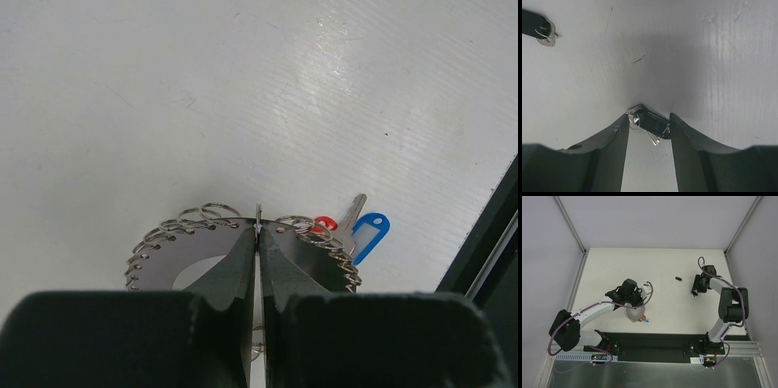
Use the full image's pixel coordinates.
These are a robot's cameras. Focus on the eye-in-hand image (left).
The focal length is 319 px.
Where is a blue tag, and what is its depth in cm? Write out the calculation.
Location: (369, 234)
Edges: (355, 226), (375, 245)
Apparent size = √((375 − 355)² + (245 − 226)²) = 28 px
Actual size ≈ 2.1 cm
Depth = focal length × actual size ÷ apparent size = 319 × 2.1 ÷ 28 = 23.9 cm
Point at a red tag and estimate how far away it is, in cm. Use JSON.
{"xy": [324, 221], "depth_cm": 23.0}
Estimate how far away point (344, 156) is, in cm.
22.7
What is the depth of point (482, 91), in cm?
22.3
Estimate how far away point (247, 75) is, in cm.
21.9
